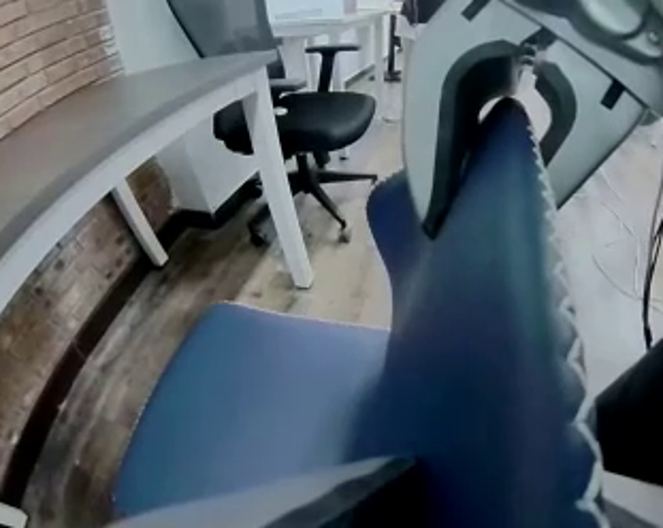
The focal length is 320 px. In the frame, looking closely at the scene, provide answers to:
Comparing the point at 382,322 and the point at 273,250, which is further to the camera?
the point at 273,250

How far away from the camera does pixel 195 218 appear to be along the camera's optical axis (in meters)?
1.53

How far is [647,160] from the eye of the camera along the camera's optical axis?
160.0 cm

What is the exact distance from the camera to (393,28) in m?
2.90

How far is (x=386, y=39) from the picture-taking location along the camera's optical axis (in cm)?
299.4

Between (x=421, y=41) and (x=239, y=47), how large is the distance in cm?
131.9

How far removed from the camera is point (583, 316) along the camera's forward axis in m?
0.87

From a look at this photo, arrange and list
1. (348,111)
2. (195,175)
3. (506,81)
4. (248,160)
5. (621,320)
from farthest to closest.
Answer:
(248,160), (195,175), (348,111), (621,320), (506,81)

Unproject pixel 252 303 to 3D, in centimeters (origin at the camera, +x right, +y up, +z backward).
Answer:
(-27.9, -13.5, -117.9)

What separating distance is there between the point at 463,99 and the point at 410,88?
24mm

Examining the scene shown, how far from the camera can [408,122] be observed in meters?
0.14

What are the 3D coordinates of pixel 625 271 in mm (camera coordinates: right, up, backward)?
(1198, 1, -960)

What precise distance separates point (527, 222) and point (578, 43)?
0.08 m

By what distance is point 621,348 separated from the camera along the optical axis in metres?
0.75

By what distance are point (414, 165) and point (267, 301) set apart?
1.08 m

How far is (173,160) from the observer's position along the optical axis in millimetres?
1358

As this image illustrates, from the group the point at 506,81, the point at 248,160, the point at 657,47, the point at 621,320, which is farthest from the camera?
the point at 248,160

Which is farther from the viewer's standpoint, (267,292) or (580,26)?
(267,292)

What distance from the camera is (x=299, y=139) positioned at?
1137 mm

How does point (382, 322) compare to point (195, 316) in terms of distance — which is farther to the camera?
point (195, 316)

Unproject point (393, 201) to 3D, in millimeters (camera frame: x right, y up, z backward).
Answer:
(36, 38, -192)

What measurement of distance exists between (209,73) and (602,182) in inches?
79.09

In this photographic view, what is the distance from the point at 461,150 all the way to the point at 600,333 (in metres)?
1.11
